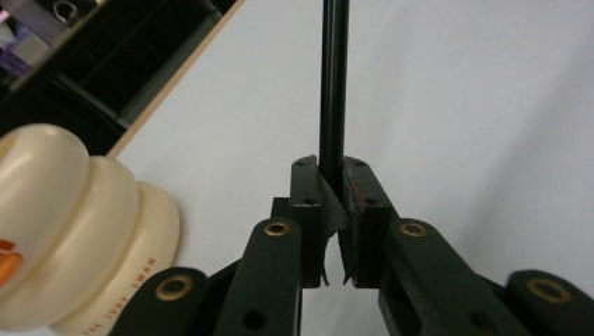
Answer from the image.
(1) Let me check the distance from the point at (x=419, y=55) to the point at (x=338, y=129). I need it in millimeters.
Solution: 109mm
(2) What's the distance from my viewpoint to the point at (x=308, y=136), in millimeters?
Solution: 190mm
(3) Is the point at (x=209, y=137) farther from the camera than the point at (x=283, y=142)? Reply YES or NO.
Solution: YES
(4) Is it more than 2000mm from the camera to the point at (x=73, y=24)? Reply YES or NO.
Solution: NO
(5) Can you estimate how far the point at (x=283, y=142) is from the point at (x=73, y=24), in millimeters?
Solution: 1243mm
